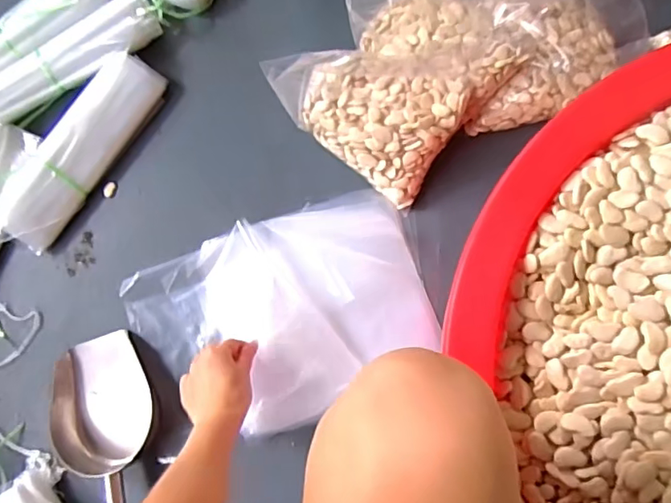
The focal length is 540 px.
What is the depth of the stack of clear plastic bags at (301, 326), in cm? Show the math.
Edge pixels: (146, 342), (399, 213)
Real span ≈ 34.5 cm
Span in pixels = √((399 - 146)² + (342 - 213)²) = 284 px
Depth = focal length · real span / span in pixels = 540 · 34.5 / 284 = 65.6 cm
